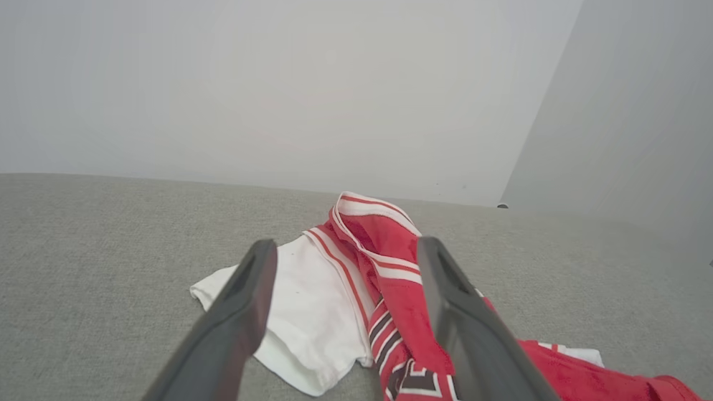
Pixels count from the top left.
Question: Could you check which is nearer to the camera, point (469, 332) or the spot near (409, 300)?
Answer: Point (469, 332).

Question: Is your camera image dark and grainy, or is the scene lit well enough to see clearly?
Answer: The scene is lit softly and evenly, and it is clear enough to see well.

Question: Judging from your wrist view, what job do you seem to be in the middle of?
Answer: You seem to be handling cloth, perhaps about to pick up or fold it.

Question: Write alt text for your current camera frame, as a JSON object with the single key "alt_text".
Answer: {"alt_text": "Two dark gripper fingers in front of crumpled red and white fabric on a grey surface, with plain pale walls behind."}

